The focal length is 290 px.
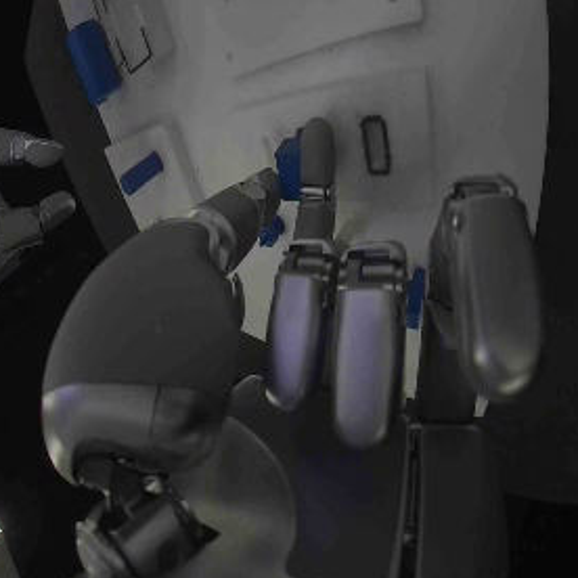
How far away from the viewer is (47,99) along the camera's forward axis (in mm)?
351

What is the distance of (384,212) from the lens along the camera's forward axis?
0.496 ft

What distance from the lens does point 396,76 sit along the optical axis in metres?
0.10

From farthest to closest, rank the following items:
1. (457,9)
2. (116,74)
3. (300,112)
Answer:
1. (116,74)
2. (300,112)
3. (457,9)

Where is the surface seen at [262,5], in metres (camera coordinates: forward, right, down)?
(0.104, -0.010, -0.106)

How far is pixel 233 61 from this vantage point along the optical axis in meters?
0.13

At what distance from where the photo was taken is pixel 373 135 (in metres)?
0.12

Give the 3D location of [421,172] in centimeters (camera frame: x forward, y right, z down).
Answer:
(11.9, 6.3, -4.1)

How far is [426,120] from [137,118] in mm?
247

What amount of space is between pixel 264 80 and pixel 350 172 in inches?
2.52

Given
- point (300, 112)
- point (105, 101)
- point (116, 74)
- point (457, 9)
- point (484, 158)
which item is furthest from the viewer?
point (105, 101)

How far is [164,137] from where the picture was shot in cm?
19.5

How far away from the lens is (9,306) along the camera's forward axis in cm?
80.9

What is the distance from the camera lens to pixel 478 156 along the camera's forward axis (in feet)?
0.35

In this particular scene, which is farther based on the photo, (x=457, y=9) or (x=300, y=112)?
(x=300, y=112)

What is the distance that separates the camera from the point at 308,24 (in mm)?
101

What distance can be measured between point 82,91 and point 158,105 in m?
0.19

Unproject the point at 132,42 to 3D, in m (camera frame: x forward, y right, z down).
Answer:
(0.144, -0.108, -0.134)

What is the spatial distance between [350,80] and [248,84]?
66 millimetres

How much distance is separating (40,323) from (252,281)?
1.20m

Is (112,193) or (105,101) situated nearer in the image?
(105,101)

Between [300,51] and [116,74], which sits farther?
[116,74]

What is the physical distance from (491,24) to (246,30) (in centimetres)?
11.5
